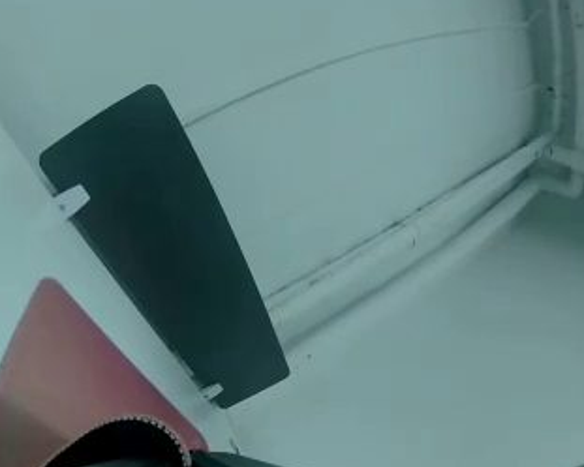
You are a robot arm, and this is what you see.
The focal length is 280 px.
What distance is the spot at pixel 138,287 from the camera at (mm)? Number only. 440
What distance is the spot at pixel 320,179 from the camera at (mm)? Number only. 793
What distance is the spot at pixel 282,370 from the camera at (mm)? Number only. 696
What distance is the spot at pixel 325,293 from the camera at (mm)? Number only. 870
